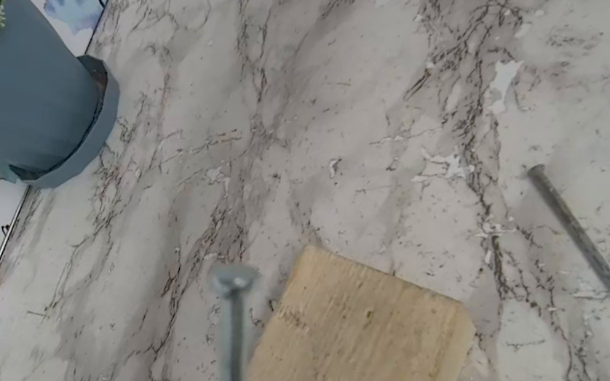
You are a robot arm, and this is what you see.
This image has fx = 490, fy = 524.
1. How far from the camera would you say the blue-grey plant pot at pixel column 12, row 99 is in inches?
13.7
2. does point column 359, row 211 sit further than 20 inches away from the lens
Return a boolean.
false
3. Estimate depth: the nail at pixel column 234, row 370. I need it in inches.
3.2
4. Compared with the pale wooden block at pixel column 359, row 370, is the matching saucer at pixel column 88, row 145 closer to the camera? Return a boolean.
false
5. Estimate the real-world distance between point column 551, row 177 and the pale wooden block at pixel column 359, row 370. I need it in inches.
5.3
